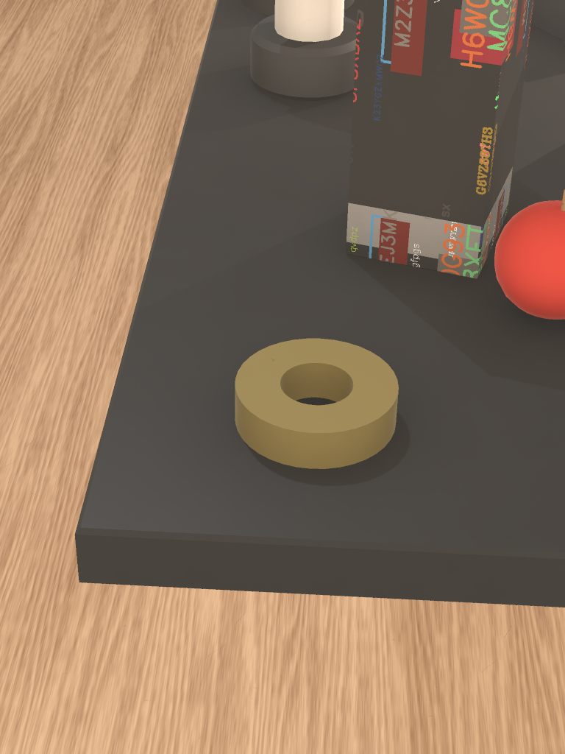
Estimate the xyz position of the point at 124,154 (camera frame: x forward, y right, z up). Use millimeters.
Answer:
(2496, -281, 396)

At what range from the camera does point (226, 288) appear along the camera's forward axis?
712mm

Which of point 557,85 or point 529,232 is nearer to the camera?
point 529,232

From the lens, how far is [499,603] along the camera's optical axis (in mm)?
569

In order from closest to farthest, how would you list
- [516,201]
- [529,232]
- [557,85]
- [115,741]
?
[529,232] → [516,201] → [557,85] → [115,741]

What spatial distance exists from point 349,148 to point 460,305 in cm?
18.3

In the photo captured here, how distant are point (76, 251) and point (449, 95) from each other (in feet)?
5.227

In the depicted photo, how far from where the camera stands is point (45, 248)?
2.218 meters

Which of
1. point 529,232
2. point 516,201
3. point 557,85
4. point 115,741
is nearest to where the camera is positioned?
point 529,232

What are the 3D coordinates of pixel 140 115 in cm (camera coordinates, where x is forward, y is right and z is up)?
(263.1, -26.6, 49.1)

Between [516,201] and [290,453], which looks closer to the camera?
[290,453]

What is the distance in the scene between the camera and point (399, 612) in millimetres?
1569

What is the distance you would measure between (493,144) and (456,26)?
0.062 metres

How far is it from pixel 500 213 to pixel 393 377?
0.581 ft

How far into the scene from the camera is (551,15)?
0.995m

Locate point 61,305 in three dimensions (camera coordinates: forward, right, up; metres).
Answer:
(2.080, -0.328, 0.105)

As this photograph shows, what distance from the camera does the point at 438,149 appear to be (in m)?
0.690

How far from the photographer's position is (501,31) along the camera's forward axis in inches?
25.47

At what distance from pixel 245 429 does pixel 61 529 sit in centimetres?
111.0

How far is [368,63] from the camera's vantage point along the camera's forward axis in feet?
2.224

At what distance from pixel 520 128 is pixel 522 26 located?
0.602ft

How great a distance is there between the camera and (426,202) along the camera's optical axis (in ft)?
2.325
